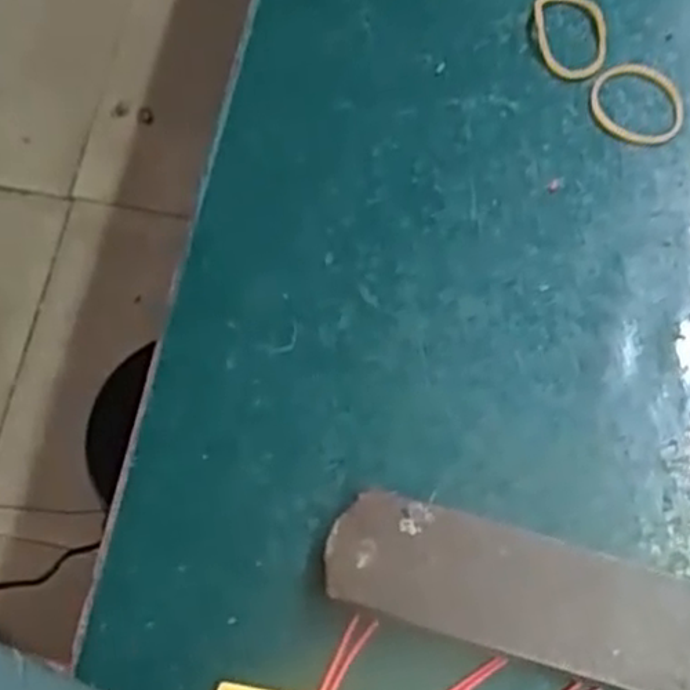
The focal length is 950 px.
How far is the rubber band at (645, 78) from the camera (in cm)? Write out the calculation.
Endpoints: (588, 105), (684, 105)
Physical size ≈ 3.2 cm
Size in the image = 684 − 588 = 96 px
Depth = focal length × physical size / size in the image = 950 × 3.2 / 96 = 31.7 cm
